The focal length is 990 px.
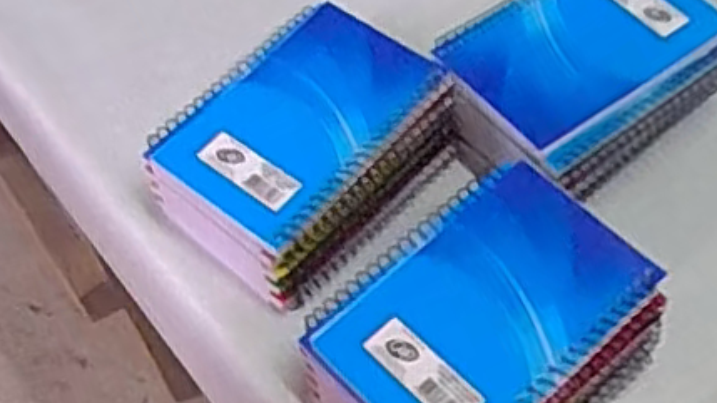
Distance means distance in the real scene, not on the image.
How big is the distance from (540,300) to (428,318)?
47 mm

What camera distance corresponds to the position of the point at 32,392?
1246 mm

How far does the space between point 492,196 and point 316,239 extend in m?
0.083

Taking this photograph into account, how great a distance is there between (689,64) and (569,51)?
5.7 centimetres

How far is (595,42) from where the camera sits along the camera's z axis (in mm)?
492

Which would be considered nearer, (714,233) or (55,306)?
(714,233)

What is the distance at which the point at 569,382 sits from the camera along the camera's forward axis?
40.5cm

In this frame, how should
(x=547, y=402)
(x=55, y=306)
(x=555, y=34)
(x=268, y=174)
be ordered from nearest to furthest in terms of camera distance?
(x=547, y=402)
(x=268, y=174)
(x=555, y=34)
(x=55, y=306)

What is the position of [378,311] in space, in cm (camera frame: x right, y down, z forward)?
(0.8, 4.5, 41.2)

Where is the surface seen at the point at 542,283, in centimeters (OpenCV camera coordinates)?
(7.6, 3.4, 41.7)

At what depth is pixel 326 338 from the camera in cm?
41.0

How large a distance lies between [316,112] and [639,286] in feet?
0.542

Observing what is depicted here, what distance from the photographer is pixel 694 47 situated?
0.486m

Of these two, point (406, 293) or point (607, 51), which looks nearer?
point (406, 293)

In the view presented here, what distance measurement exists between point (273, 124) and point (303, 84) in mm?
26

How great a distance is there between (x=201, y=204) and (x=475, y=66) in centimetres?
14.9

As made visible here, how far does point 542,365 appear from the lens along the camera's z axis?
1.322 ft

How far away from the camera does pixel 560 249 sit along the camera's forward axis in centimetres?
42.4

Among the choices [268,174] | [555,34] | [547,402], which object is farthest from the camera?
[555,34]

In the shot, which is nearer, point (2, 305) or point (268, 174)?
point (268, 174)

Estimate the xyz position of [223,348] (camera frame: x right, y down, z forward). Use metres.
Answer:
(-0.068, 0.073, 0.493)

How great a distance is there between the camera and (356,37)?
0.492 m

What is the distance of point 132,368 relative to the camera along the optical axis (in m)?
1.245
